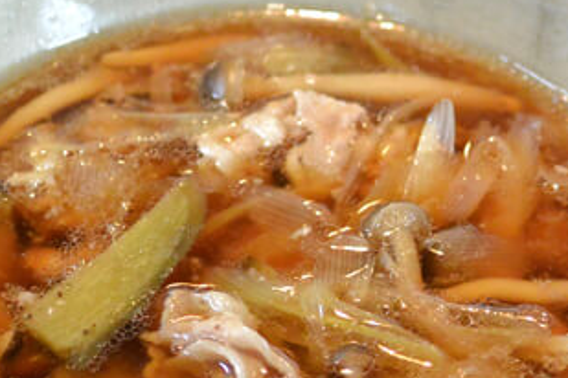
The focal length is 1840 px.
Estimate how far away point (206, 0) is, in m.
0.38
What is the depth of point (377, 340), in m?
0.32
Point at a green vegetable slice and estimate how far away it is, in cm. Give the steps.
Location: (116, 279)
Endpoints: (46, 345), (203, 197)
Size in pixels = sqrt((203 - 46)^2 + (345 - 197)^2) = 216 px
Physical size: about 3.8 cm
Distance = focal length * physical size / size in pixels = 1840 * 3.8 / 216 = 32.4 cm
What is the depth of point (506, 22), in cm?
36.4
